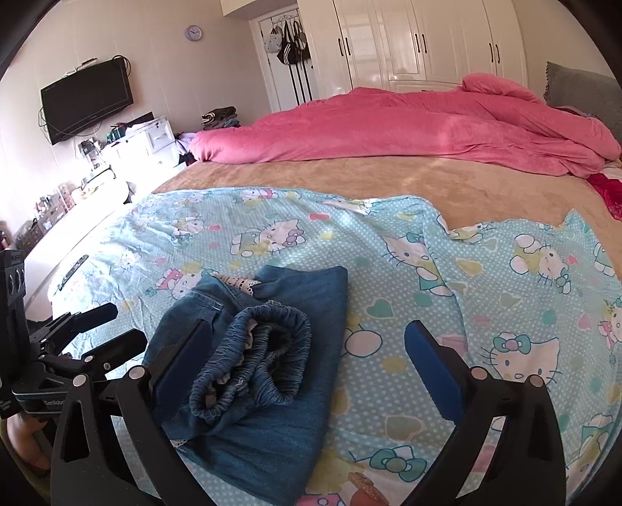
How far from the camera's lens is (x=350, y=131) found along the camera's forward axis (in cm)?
60.4

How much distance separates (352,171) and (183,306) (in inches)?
18.45

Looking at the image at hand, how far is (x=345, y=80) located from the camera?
79.56 inches

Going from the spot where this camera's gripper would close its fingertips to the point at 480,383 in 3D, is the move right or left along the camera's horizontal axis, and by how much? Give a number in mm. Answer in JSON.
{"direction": "right", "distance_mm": 55}

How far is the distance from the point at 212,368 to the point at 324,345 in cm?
9.6

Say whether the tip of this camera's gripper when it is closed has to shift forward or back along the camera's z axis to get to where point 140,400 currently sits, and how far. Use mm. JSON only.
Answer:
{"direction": "back", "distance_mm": 81}

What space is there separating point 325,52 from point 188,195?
237.3cm

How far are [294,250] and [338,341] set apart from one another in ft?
0.547

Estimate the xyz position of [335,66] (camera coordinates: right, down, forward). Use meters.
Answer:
(0.286, -2.005, 1.936)

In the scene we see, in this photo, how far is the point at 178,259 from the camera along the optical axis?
15.28 inches

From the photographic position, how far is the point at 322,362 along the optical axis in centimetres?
18.4

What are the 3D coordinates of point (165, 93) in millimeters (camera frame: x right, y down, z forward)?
(-1317, -1490, 1505)

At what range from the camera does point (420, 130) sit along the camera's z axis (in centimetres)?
54.3

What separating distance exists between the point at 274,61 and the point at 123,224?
10.738 ft

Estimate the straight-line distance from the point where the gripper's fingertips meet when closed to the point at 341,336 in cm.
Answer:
8.7

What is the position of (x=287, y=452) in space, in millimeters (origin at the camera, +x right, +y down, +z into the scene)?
(-15, 140, 128)

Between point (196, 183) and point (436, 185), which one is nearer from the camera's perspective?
point (436, 185)

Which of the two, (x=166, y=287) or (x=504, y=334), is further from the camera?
(x=166, y=287)

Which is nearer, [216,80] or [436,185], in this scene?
[436,185]

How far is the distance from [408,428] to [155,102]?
244.6 cm

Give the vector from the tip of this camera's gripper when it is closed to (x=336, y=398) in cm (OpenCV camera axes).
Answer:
(2.2, 8.1, 4.1)

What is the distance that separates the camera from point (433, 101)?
731 mm

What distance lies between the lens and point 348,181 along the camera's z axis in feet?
1.603

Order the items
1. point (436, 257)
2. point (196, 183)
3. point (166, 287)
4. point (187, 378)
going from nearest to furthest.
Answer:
point (187, 378)
point (436, 257)
point (166, 287)
point (196, 183)

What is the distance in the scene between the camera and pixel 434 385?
7.2 cm

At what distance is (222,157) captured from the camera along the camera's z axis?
2.602 ft

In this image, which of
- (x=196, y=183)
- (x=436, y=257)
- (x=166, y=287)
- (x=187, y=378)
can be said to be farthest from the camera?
(x=196, y=183)
